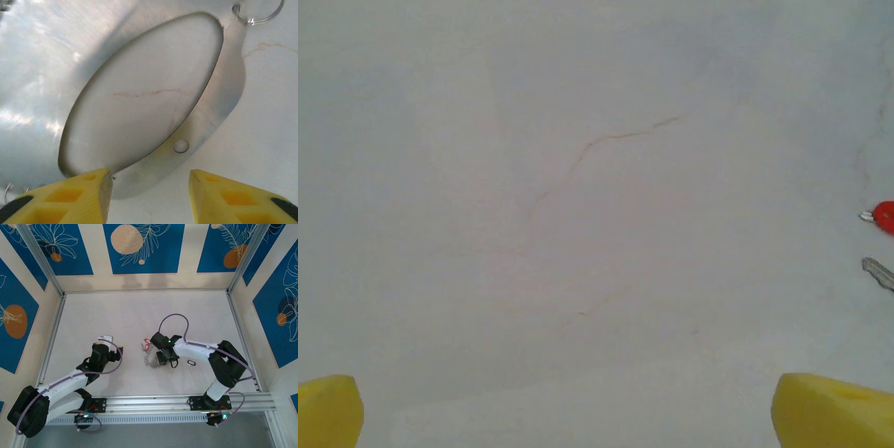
What's the spacing between the jaw tips and the silvery key near <878, 272>, in cm? A rough figure will do. Return JSON. -> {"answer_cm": 19}
